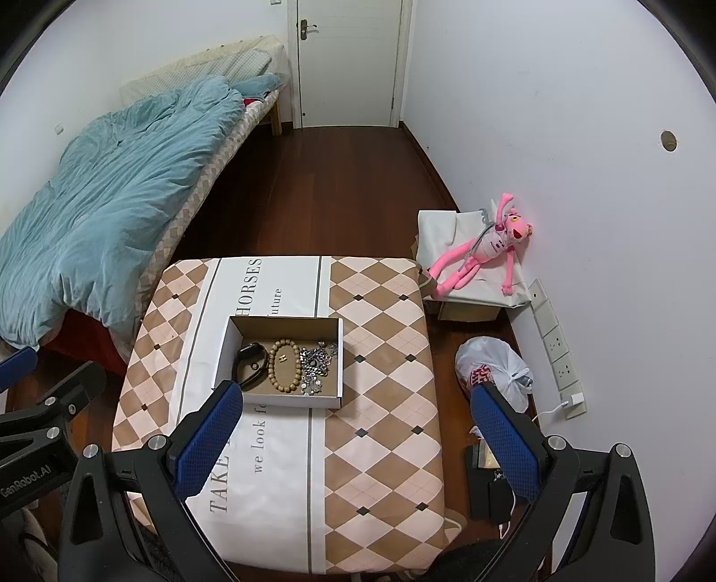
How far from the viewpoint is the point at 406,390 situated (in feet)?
1.352

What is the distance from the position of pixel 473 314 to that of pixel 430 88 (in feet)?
4.850

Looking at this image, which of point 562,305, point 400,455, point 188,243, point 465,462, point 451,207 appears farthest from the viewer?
point 451,207

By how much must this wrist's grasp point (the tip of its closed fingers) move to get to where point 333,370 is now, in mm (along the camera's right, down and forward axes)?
(-37, 68, 298)

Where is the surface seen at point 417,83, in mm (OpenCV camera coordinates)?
(451, -1619, 1501)

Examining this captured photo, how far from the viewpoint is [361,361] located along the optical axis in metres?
0.439

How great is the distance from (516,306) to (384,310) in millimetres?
586

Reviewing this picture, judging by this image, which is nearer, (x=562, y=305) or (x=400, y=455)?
(x=400, y=455)

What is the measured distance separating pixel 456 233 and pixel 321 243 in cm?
58.5

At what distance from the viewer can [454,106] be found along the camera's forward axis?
1080 millimetres

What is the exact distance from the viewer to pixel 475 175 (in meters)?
1.053

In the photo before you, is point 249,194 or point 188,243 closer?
point 188,243

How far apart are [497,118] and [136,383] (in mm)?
1340

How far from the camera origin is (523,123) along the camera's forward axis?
2.095 ft

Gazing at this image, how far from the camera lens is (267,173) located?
5.150 feet

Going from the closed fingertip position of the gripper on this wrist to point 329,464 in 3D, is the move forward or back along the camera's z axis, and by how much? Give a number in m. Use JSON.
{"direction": "forward", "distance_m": 0.216}

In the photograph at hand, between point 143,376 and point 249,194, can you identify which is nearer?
point 143,376

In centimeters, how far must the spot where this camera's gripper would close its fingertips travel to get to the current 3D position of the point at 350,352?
32.0

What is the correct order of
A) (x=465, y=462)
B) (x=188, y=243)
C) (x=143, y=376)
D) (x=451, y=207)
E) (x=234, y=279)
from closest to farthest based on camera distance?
(x=143, y=376) < (x=234, y=279) < (x=465, y=462) < (x=188, y=243) < (x=451, y=207)

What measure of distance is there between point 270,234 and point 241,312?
2.809 ft

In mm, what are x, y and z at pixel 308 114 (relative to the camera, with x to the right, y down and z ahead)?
(-409, -1633, 1948)

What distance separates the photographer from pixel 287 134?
1.982 metres

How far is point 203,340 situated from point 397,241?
0.990 meters

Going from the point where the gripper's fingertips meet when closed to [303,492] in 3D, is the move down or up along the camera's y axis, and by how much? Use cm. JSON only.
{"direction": "down", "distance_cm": 22.7}

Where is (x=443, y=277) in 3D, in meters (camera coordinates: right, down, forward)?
(0.284, -0.088, 0.863)

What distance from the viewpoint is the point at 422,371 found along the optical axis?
430 mm

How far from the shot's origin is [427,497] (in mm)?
316
